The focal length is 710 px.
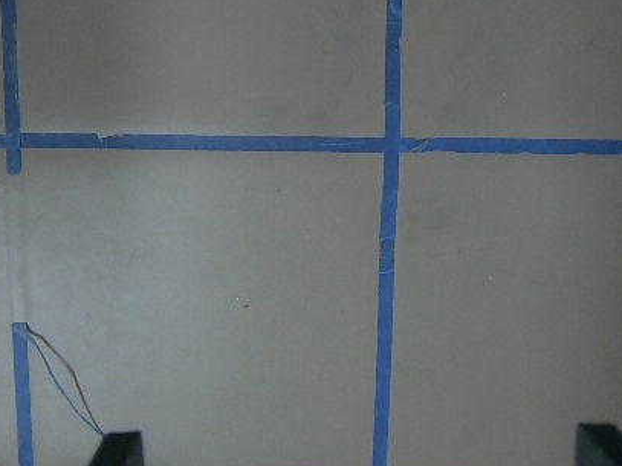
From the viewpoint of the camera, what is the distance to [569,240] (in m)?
0.47

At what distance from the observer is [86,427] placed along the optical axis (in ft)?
1.64

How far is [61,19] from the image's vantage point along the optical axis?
1.445 feet

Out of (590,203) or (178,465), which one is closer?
(590,203)

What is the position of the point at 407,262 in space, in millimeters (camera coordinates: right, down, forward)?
(64, 19, 476)

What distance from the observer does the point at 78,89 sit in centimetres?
45.0

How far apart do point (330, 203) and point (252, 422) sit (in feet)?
0.53

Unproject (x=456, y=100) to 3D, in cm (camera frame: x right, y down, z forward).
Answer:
(9.3, -8.5, 45.3)

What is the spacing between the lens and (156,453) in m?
0.50

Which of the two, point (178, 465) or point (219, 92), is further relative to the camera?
point (178, 465)

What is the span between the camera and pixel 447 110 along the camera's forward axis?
45.4cm

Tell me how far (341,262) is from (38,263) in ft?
0.66

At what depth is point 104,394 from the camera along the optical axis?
0.49 meters

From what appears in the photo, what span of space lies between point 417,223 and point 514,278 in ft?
0.25

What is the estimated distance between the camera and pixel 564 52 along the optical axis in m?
0.45

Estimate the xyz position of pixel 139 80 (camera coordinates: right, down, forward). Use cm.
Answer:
(-11.0, -9.8, 44.9)

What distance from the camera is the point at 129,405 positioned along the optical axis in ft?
1.63

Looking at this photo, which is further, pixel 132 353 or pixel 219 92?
pixel 132 353

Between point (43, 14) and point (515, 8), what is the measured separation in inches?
11.73

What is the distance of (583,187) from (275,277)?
0.689ft

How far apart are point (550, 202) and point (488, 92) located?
0.275 feet
